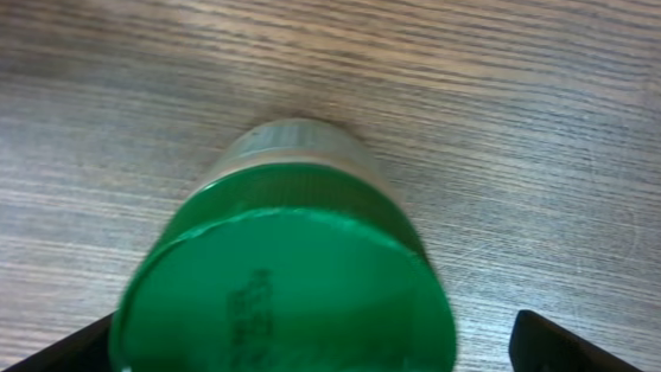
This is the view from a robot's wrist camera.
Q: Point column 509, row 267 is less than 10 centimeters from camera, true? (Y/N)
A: N.
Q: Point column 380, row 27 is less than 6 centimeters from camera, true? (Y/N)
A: N.
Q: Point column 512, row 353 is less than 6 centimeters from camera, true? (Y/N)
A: N.
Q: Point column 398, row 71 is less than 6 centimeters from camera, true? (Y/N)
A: N.
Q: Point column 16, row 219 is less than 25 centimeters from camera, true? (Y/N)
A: Y.
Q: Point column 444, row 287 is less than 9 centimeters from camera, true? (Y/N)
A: N.
